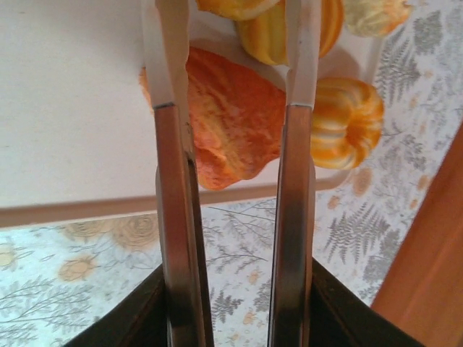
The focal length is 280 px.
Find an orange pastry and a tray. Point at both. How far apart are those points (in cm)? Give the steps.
Orange pastry: at (231, 122), depth ≈ 19.0 cm
Tray: at (73, 108), depth ≈ 17.3 cm
Difference across the image ≈ 9.8 cm
Depth difference = 19.0 - 17.3 = 1.7 cm
Straight-line distance = √(difference across the image² + depth difference²) = √(9.8² + 1.7²) = 9.9 cm
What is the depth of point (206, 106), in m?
0.187
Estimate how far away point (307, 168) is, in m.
0.078
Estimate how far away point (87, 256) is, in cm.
20.9
